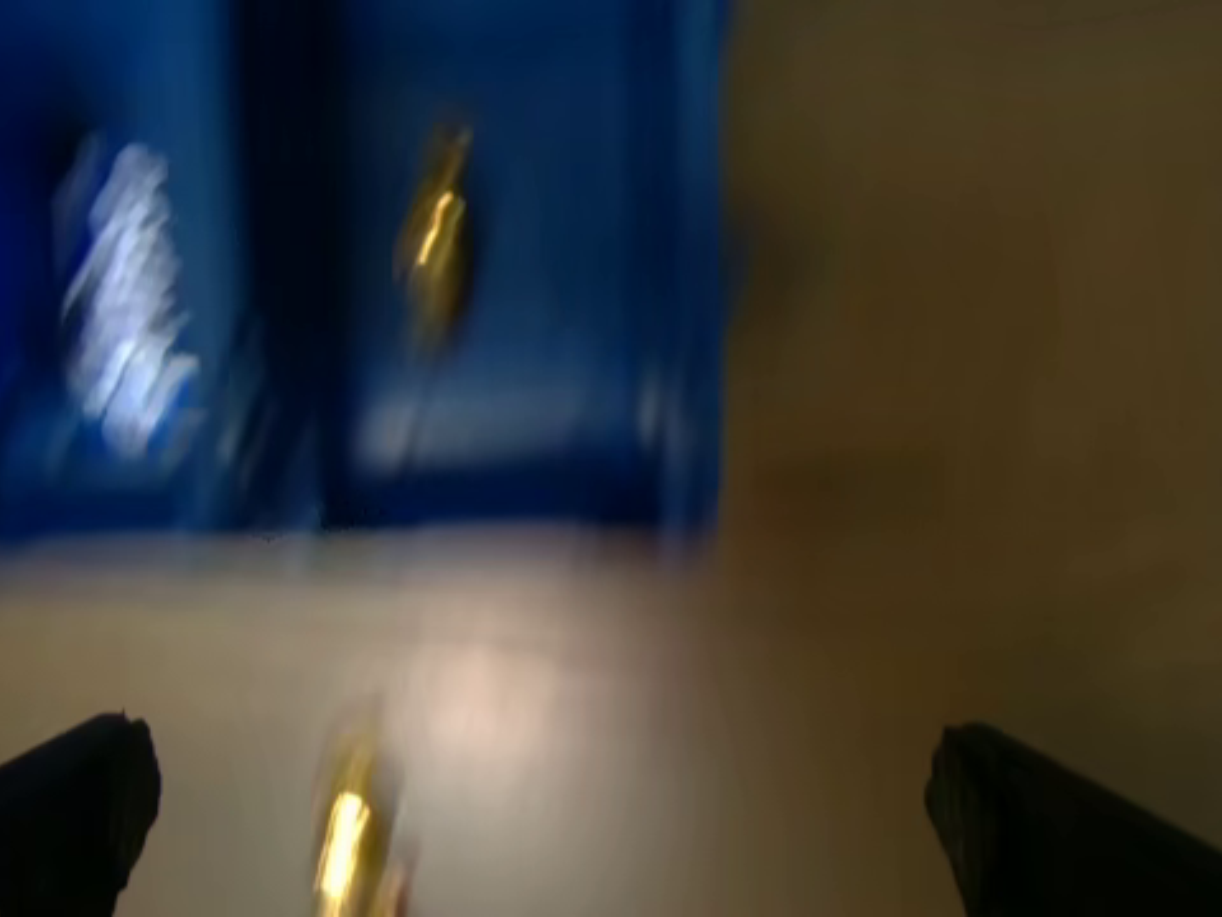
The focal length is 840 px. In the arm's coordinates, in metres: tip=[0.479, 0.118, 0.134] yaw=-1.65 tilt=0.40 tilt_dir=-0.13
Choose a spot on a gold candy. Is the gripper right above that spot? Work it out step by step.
Gold candy: at (434, 217)
Going straight down, the gripper lands at: (546, 542)
Gap right in the picture ≈ -0.033 m
Gap up in the picture ≈ 0.086 m
Picture right, in the arm's axes = (cos(yaw), sin(yaw)) = (cos(-1.65), sin(-1.65)) = (-0.079, -0.997)
Picture up, in the arm's axes = (-sin(yaw), cos(yaw)) = (0.997, -0.079)
Move = gap right · picture right + gap up · picture up = -0.033 · (-0.079, -0.997) + 0.086 · (0.997, -0.079) = (0.088, 0.026) m
New position = tip + move = (0.479, 0.118) + (0.088, 0.026) = (0.567, 0.144) m
Length of the move = √(0.088² + 0.026²) = 0.092 m
Lined up (within 0.02 m)? 0.092 ≥ 0.02, so no
